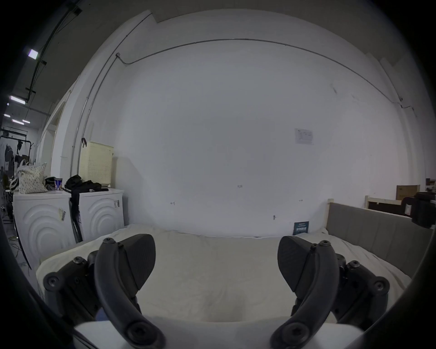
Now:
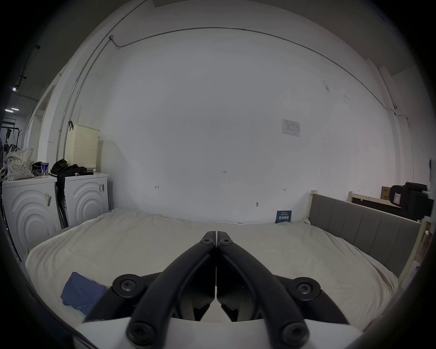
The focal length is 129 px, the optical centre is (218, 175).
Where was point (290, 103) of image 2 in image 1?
[300, 111]
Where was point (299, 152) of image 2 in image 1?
[313, 161]
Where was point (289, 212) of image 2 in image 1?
[307, 223]
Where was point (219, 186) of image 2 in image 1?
[235, 200]
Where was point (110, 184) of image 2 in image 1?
[125, 200]
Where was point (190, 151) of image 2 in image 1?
[205, 166]
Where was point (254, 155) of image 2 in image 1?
[269, 168]
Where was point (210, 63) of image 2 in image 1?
[218, 76]
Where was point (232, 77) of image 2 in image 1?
[241, 89]
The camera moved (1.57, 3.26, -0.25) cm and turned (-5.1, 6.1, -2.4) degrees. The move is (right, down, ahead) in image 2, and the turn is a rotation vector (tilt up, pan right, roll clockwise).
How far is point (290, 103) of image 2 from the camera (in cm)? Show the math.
In image 1: (300, 111)
Lens distortion: too large to triangulate
Depth ≈ 113.0 cm
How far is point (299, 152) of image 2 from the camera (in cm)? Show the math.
In image 1: (313, 161)
Lens distortion: too large to triangulate
Depth ≈ 115.4 cm
